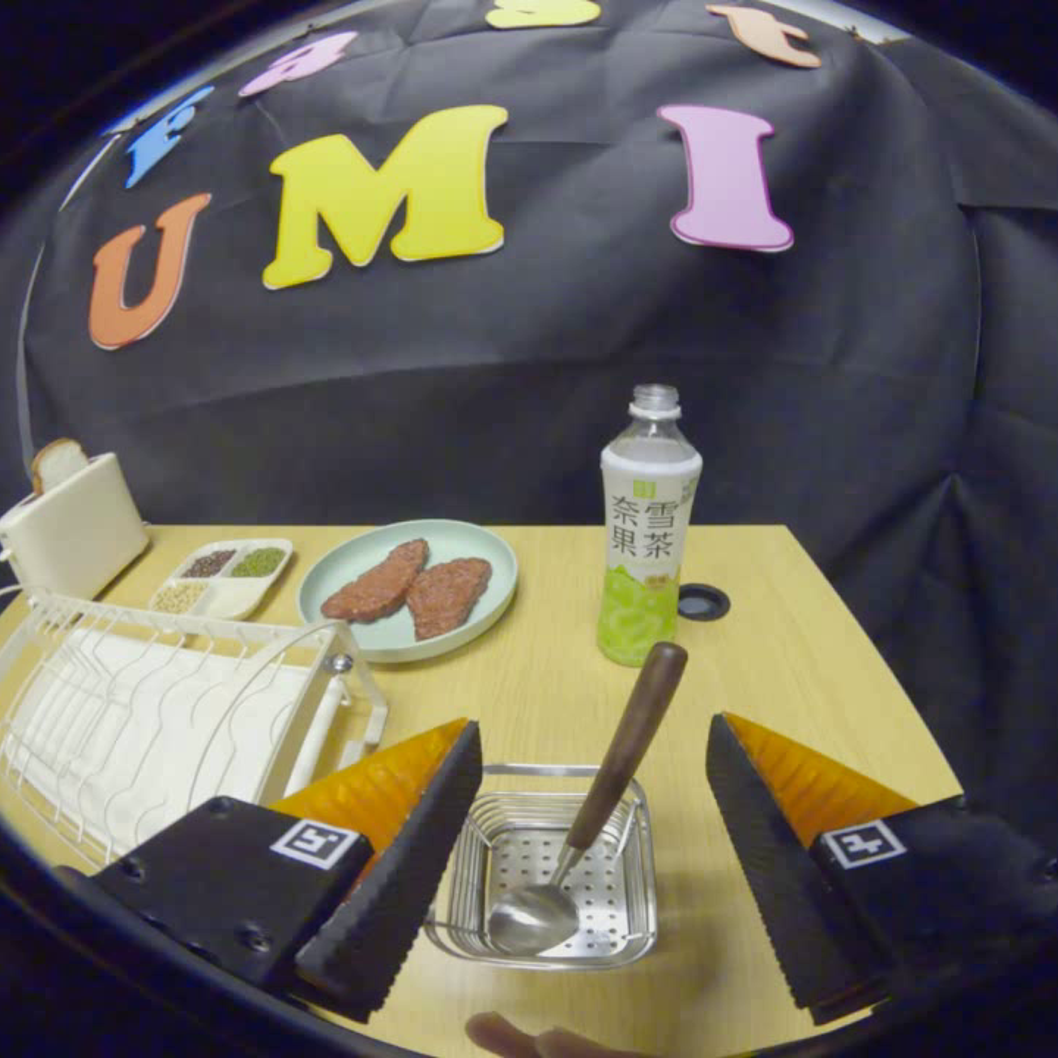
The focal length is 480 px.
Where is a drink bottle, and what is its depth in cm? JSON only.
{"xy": [648, 529], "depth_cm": 26.1}
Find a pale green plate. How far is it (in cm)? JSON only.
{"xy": [491, 566], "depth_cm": 42.1}
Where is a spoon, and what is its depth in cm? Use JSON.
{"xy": [587, 823], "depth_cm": 12.7}
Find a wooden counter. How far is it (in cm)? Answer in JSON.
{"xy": [807, 661], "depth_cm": 32.2}
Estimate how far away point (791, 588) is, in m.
0.412
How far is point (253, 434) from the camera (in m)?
0.526
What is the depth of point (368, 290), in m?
0.454
